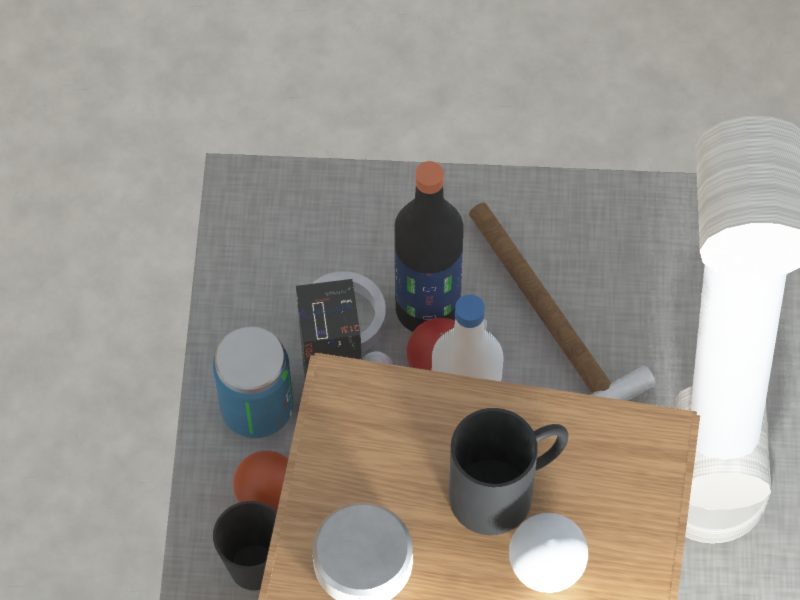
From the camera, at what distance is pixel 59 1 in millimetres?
3982

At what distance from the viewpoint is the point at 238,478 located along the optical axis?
100.66 inches

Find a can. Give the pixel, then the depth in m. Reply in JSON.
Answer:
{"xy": [362, 553], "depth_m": 1.975}

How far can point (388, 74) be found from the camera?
3910 millimetres

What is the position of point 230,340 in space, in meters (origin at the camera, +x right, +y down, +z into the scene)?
(-0.186, 0.044, 2.559)

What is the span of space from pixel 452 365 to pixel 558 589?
52.4 cm

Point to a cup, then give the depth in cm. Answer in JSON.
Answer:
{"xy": [245, 541], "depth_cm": 256.9}

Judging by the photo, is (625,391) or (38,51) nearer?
(625,391)

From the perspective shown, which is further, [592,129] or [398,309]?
[592,129]

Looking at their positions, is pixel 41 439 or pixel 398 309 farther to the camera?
pixel 41 439

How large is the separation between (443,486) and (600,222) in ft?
2.625

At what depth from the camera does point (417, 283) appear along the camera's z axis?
2.596 metres

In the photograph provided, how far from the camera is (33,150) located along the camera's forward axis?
12.609 ft

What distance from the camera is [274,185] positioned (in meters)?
2.799

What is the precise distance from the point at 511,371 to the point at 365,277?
0.202m

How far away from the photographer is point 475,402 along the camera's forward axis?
2079mm

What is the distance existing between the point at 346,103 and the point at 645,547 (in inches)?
77.50

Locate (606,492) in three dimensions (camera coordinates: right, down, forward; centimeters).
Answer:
(18.0, 16.8, 203.8)

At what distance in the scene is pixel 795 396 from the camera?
2666 mm
